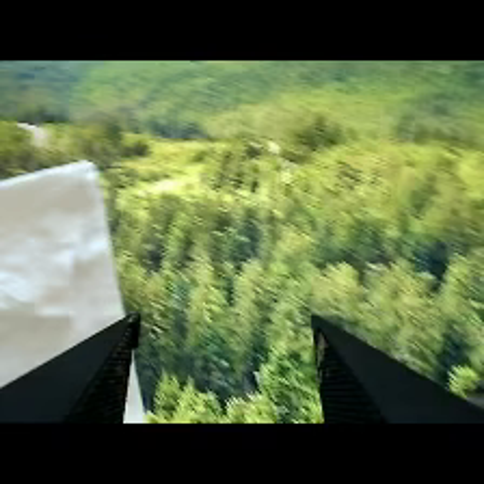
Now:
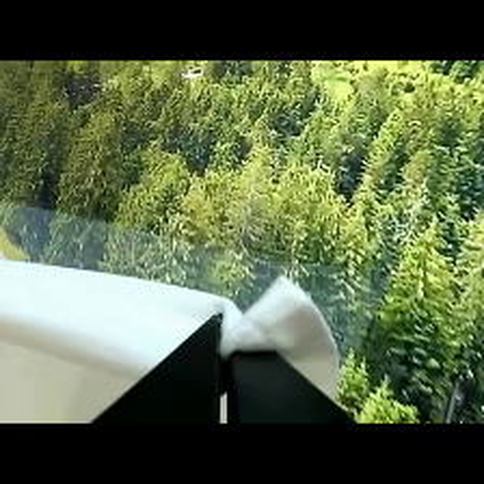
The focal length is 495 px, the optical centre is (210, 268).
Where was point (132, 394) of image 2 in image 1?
on the gripper
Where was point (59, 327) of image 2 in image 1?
out of view
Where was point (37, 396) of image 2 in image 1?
out of view
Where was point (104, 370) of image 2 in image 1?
out of view
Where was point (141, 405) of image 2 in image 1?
on the gripper
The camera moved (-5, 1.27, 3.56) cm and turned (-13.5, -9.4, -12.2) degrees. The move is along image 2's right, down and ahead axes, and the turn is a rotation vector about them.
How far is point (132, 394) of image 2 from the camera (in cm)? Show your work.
In image 1: it moves with the camera, so can't triangulate
Depth by eye ≈ 13.4 cm
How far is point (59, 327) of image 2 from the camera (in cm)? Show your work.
In image 1: out of view, so can't triangulate
Depth by eye ≈ 32.9 cm
